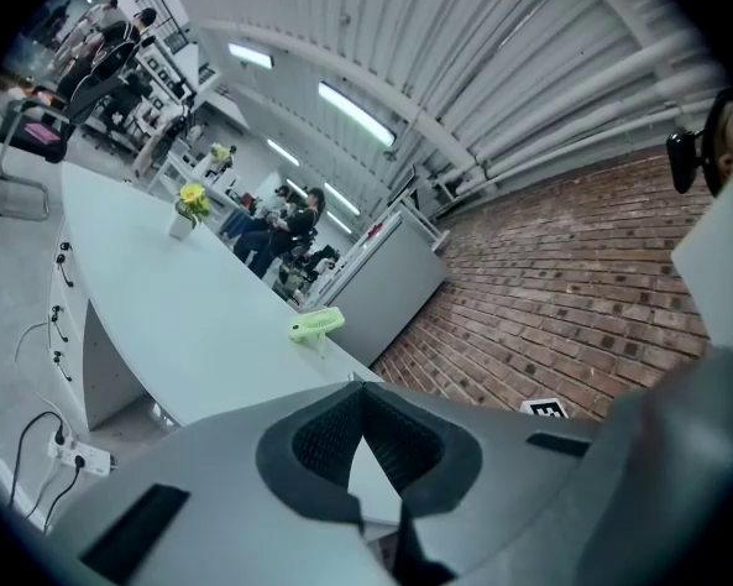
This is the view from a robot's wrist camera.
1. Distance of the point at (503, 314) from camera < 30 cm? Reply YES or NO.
NO
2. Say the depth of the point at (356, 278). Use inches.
Around 45.8 in
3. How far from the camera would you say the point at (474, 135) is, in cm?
Around 144.5 cm
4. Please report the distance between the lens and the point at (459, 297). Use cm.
Around 112.0 cm
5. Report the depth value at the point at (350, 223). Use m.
Around 4.612 m
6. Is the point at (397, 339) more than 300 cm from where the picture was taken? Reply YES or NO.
NO
